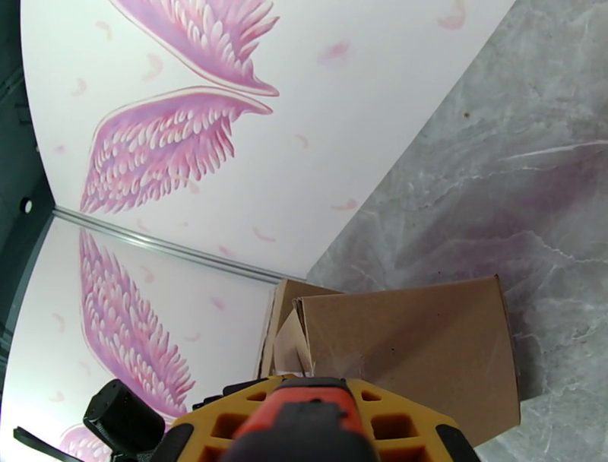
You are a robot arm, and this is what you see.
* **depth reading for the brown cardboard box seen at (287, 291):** 51.1 cm
